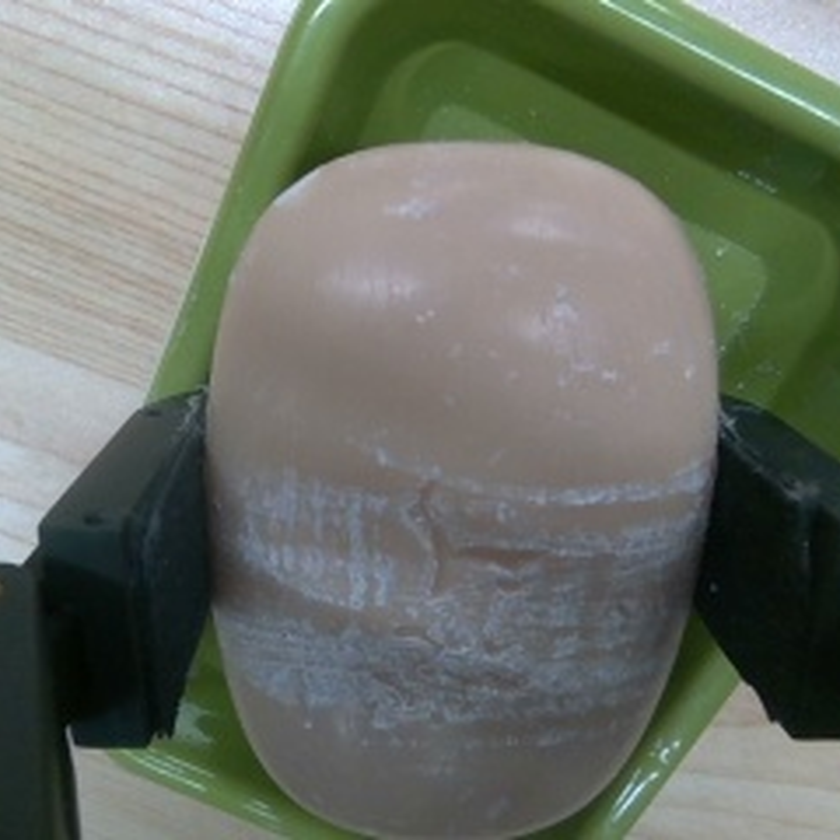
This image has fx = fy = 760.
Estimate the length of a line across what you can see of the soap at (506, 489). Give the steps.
Real size ≈ 5.4 cm
Edges: (208, 489), (708, 489)
Size in pixels = 708 - 208 = 500 px
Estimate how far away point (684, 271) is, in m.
0.079
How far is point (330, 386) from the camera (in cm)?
7.2
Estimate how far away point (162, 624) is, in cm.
7.4
